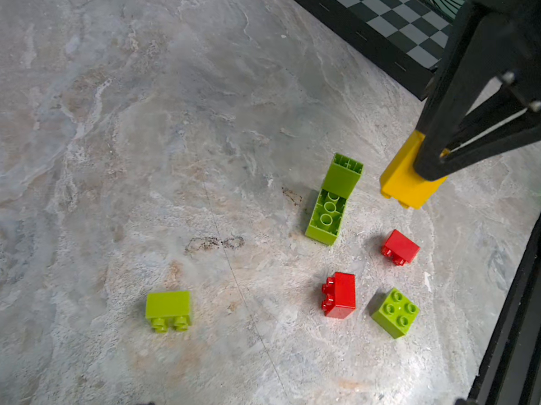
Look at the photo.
Input: In this image, is the small lime brick at pixel column 397, row 312 narrower than 2 cm? Reply YES or NO.
Output: NO
Input: Give the 3D distance separating the small lime brick at pixel column 397, row 312 and the small red studded plastic brick at pixel column 400, row 248.
Output: 6.3 cm
Input: For this image, determine the depth of the small red studded plastic brick at pixel column 400, row 248.
Output: 31.5 cm
